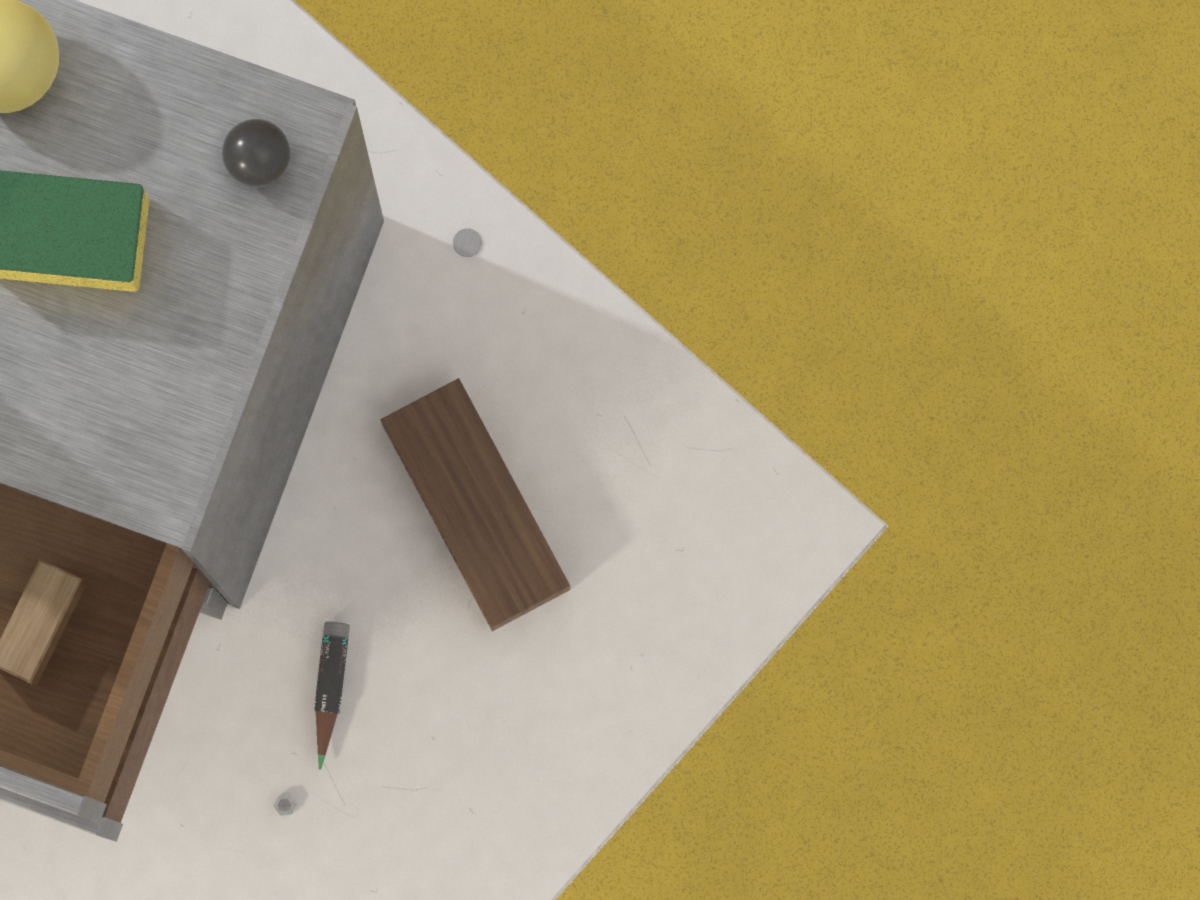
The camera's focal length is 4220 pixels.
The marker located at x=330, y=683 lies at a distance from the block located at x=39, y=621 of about 31cm.
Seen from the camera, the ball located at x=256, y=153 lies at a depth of 243cm.
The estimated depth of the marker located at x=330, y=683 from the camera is 279cm.
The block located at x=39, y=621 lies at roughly 253cm from the camera.
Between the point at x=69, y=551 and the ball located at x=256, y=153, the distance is 29cm.
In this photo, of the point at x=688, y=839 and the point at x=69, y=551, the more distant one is the point at x=688, y=839.
